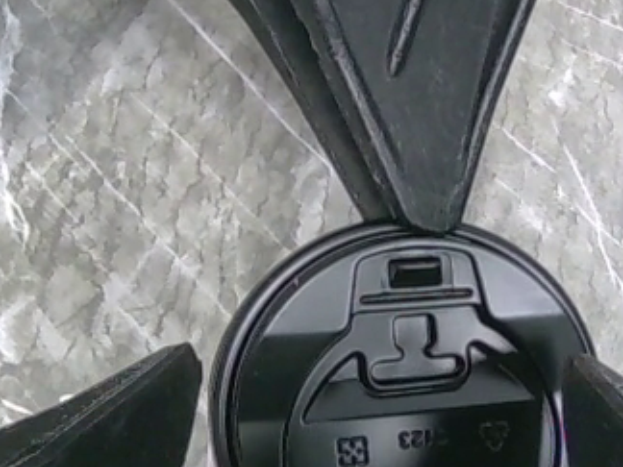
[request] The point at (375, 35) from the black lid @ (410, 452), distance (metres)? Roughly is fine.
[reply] 0.09
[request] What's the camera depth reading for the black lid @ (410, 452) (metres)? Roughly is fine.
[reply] 0.15
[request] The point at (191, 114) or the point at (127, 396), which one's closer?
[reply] point at (127, 396)
